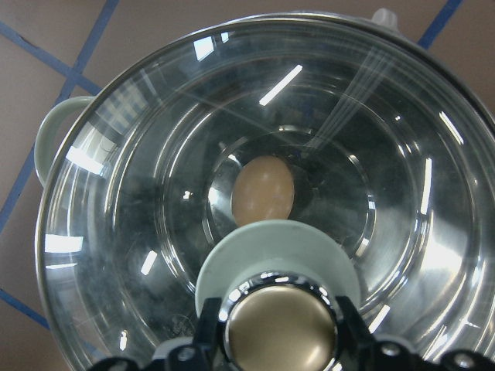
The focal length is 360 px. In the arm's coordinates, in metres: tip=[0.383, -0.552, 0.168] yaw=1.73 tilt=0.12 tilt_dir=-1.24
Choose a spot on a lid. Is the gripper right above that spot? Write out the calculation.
Lid: at (384, 142)
Going straight down, the gripper lands at: (276, 317)
Gap right in the picture ≈ 0.071 m
Gap up in the picture ≈ 0.077 m
Picture right, in the arm's axes = (cos(yaw), sin(yaw)) = (cos(1.73), sin(1.73)) = (-0.159, 0.987)
Picture up, in the arm's axes = (-sin(yaw), cos(yaw)) = (-0.987, -0.159)
Move = gap right * picture right + gap up * picture up = 0.071 * (-0.159, 0.987) + 0.077 * (-0.987, -0.159) = (-0.087, 0.058) m
Goal = tip + move = (0.383, -0.552) + (-0.087, 0.058) = (0.296, -0.494) m
Length of the move = sqrt((-0.087)^2 + 0.058^2) = 0.105 m
Lined up (within 0.02 m)? 0.105 >= 0.02, so no
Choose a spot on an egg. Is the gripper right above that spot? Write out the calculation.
Egg: at (264, 185)
Going straight down, the gripper lands at: (276, 317)
Gap right in the picture ≈ -0.013 m
Gap up in the picture ≈ 0.048 m
Picture right, in the arm's axes = (cos(yaw), sin(yaw)) = (cos(1.73), sin(1.73)) = (-0.159, 0.987)
Picture up, in the arm's axes = (-sin(yaw), cos(yaw)) = (-0.987, -0.159)
Move = gap right * picture right + gap up * picture up = -0.013 * (-0.159, 0.987) + 0.048 * (-0.987, -0.159) = (-0.045, -0.020) m
Goal = tip + move = (0.383, -0.552) + (-0.045, -0.020) = (0.338, -0.572) m
Length of the move = sqrt((-0.045)^2 + (-0.020)^2) = 0.049 m
Lined up (within 0.02 m)? 0.049 >= 0.02, so no
